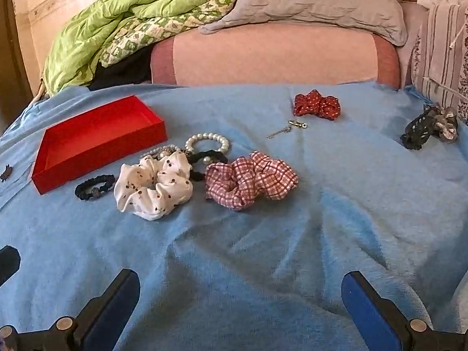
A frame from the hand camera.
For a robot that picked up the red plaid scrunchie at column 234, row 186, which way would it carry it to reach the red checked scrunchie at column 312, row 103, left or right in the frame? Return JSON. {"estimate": "right"}
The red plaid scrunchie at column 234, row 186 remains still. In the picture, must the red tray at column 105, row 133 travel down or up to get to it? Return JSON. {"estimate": "down"}
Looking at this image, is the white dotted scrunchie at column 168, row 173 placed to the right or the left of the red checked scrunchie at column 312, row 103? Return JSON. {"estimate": "left"}
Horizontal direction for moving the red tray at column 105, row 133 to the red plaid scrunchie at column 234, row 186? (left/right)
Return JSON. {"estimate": "right"}
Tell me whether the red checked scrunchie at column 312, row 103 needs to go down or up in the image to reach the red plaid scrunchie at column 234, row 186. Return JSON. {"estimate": "down"}
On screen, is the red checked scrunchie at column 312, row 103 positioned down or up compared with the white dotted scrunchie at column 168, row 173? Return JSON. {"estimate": "up"}
